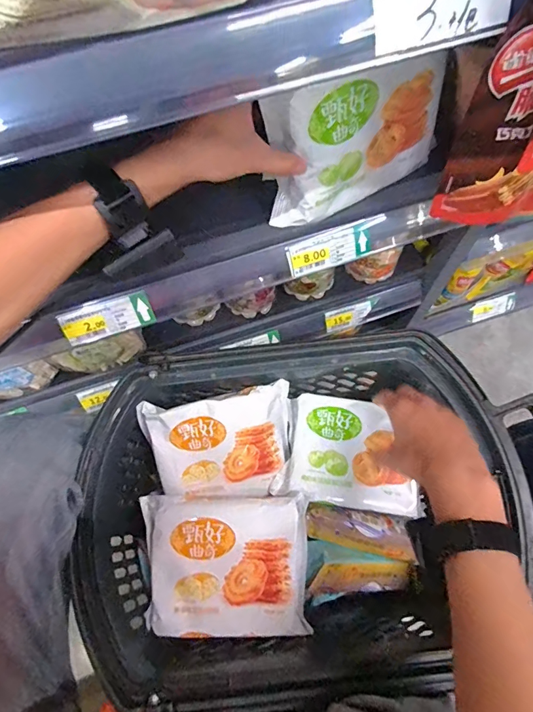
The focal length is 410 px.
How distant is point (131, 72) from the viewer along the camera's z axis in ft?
0.778

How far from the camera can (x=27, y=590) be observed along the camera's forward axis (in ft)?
1.283

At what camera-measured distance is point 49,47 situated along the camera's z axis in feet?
0.734

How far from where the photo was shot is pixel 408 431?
40.9 centimetres

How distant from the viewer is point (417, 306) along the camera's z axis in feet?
2.230

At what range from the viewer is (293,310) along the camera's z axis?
63.2cm

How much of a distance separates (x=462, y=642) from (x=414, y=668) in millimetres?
145

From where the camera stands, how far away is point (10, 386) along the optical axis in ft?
1.848

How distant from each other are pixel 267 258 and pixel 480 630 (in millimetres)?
367

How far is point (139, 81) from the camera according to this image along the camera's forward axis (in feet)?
0.789

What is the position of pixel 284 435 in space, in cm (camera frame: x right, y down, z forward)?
(2.4, 10.6, 54.9)

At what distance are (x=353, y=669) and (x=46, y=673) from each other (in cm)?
30.9

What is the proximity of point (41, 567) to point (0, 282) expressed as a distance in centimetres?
28.3

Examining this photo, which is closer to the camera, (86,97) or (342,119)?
(86,97)

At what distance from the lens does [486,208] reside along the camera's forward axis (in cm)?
39.5

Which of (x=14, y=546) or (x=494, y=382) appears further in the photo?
(x=494, y=382)

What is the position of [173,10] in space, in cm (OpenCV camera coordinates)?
(-5.1, -19.1, 22.6)

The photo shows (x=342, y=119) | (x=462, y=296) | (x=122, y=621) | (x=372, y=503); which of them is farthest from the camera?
(x=462, y=296)

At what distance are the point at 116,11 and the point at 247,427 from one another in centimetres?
42.3

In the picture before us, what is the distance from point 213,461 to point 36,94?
432 mm

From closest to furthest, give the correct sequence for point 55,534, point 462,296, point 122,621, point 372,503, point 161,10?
point 161,10
point 55,534
point 122,621
point 372,503
point 462,296

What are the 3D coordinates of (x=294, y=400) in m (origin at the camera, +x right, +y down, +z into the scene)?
(0.039, 0.063, 0.578)
